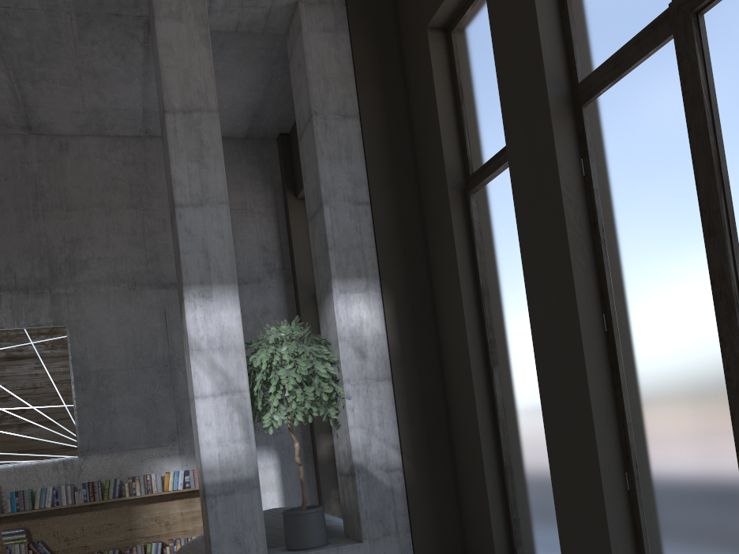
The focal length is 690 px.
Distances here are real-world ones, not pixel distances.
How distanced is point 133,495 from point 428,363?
160 inches

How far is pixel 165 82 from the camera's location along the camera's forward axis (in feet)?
18.1

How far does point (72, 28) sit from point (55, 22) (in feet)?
0.48

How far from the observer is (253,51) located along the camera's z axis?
24.3 ft

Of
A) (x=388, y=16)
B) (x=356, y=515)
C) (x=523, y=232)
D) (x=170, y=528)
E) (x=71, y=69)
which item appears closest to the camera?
(x=523, y=232)

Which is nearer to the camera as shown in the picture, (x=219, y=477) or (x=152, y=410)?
(x=219, y=477)

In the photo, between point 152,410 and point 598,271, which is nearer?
point 598,271

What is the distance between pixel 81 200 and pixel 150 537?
4064 mm

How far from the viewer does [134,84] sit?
769cm

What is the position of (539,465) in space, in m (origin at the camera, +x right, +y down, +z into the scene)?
(1.18, 1.30, 4.68)

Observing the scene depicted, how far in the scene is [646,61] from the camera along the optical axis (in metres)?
3.77

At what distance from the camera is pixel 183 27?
5.66 metres

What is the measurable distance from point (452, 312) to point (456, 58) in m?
1.95

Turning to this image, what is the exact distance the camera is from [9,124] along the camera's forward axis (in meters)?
8.14

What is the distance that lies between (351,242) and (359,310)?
552 millimetres

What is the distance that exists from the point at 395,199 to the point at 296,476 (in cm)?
415

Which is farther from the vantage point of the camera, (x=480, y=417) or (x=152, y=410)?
(x=152, y=410)

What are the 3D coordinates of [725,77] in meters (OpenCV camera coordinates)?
(1.58, -0.87, 3.29)

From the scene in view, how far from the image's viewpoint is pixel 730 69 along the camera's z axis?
10.7 ft

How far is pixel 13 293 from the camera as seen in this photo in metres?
7.91

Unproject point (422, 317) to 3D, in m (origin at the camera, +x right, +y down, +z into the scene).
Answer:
(0.44, 0.34, 5.70)

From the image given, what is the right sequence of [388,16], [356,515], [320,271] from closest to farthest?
[356,515] < [320,271] < [388,16]

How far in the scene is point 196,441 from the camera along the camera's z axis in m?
5.16
